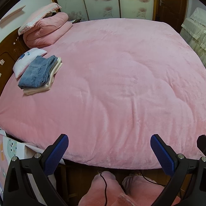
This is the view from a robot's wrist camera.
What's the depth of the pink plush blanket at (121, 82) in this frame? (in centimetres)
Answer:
Roughly 40.7cm.
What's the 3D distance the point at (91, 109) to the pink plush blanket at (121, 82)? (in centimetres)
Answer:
Roughly 17.1cm.
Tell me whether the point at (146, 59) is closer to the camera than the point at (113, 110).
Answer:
No.
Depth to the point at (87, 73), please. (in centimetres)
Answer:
Roughly 46.9cm.
